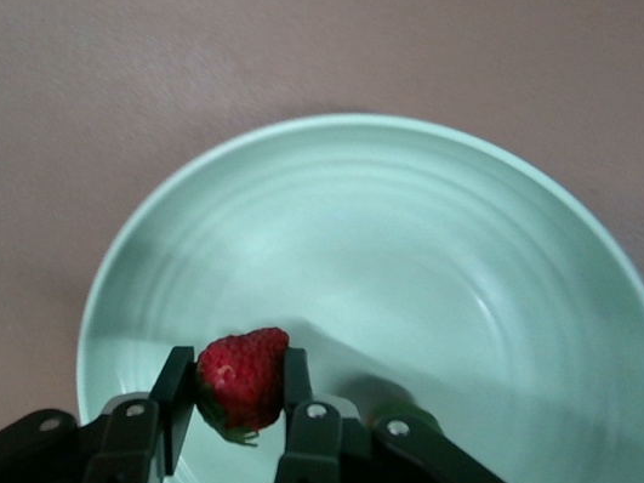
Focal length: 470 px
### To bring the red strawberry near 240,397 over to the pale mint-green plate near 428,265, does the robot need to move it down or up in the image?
up

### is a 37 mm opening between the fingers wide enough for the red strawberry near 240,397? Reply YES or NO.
YES

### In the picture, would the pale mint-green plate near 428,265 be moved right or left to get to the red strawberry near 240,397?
left

